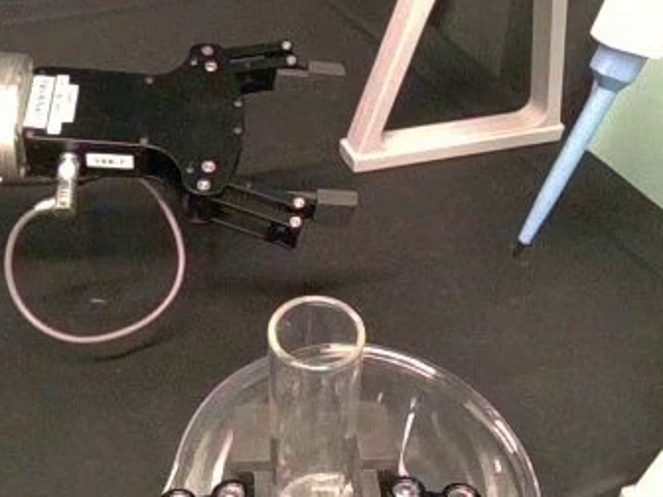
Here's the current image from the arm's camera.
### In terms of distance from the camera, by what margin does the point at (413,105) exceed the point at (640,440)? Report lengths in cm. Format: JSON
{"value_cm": 21.9}

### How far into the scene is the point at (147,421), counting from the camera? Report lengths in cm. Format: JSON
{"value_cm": 35.9}

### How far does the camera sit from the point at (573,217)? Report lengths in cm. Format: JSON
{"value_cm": 51.1}

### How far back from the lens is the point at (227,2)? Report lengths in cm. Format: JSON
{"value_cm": 73.0}

